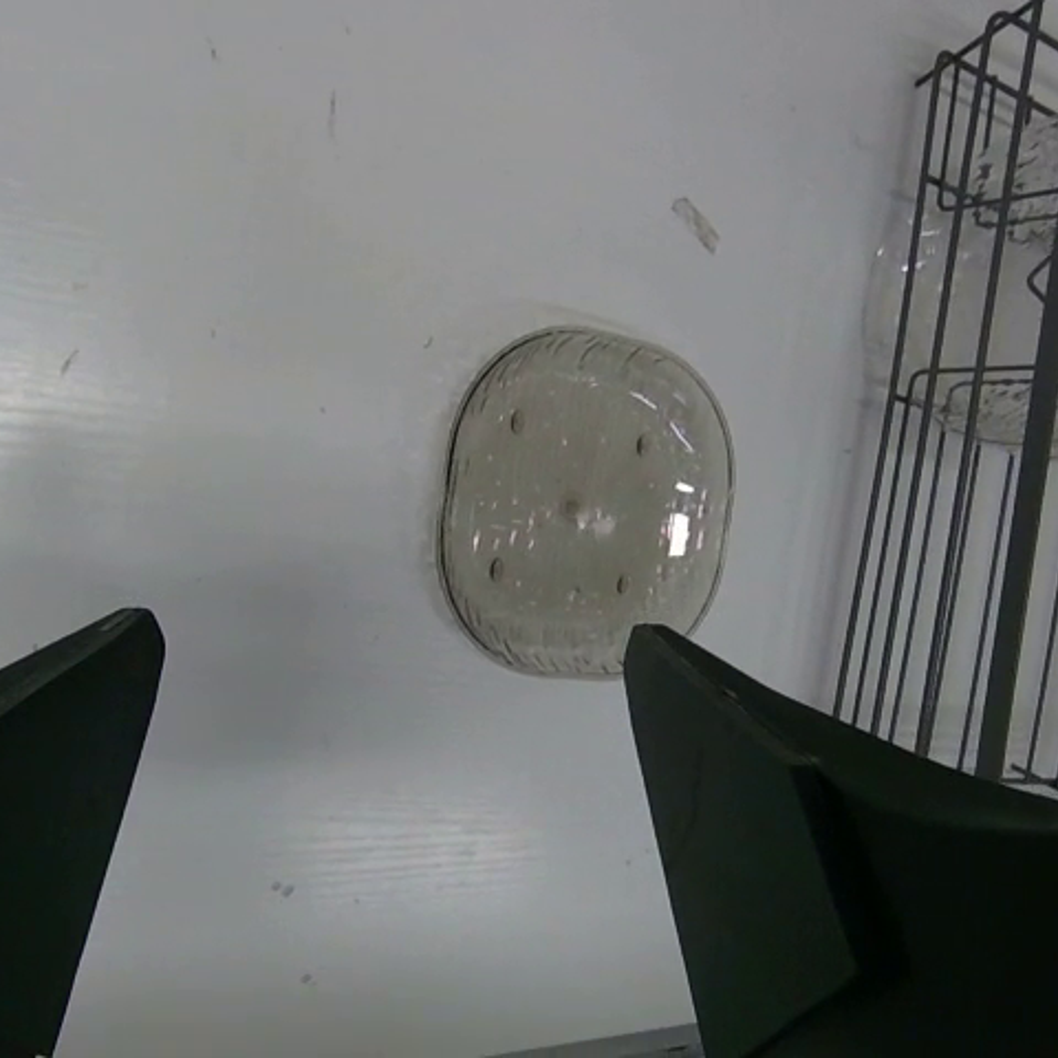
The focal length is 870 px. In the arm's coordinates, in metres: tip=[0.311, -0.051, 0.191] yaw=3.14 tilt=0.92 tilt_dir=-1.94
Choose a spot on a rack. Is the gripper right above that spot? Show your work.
Rack: pixel (1019, 510)
Going straight down, the gripper lands at: (198, 563)
Gap right in the picture ≈ 0.287 m
Gap up in the picture ≈ 0.020 m
Picture right, in the arm's axes = (cos(yaw), sin(yaw)) = (cos(3.14), sin(3.14)) = (-1.000, 0.002)
Picture up, in the arm's axes = (-sin(yaw), cos(yaw)) = (-0.002, -1.000)
Move = gap right × picture right + gap up × picture up = 0.287 × (-1.000, 0.002) + 0.020 × (-0.002, -1.000) = (-0.287, -0.019) m
New position = tip + move = (0.311, -0.051) + (-0.287, -0.019) = (0.024, -0.070) m
Length of the move = √((-0.287)² + (-0.019)²) = 0.288 m
Lined up (within 0.02 m)? 0.288 ≥ 0.02, so no
